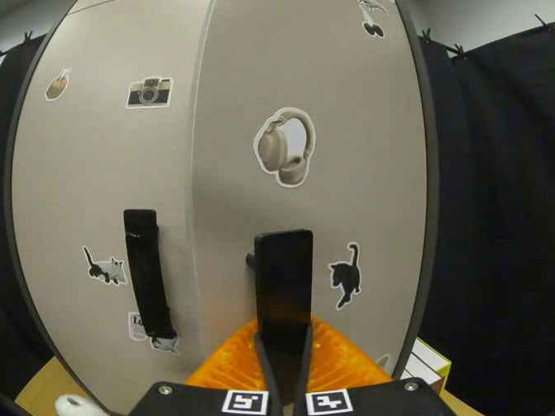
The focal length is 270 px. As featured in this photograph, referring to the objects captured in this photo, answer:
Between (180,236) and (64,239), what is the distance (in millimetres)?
63

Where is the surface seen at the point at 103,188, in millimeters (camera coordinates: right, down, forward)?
(-79, -9, 101)

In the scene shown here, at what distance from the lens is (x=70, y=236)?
0.099 m

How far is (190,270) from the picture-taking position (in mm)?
111

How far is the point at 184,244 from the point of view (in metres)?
0.112

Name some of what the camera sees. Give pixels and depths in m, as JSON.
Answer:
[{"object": "yellow-and-white box", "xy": [428, 366], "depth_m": 0.149}]

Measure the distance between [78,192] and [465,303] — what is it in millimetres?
807

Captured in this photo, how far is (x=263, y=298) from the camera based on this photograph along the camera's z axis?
0.105m

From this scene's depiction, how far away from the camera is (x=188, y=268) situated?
0.370ft

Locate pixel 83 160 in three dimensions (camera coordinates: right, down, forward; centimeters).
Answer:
(-9.1, -2.4, 9.8)

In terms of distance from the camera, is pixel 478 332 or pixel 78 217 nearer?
pixel 78 217

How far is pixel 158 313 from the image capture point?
97 mm

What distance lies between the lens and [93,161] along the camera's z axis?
3.91 inches

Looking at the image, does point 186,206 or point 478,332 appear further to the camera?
point 478,332

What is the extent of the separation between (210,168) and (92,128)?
0.213 feet

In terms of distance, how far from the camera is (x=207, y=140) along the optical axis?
10.4 cm

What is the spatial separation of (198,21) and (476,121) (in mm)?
760
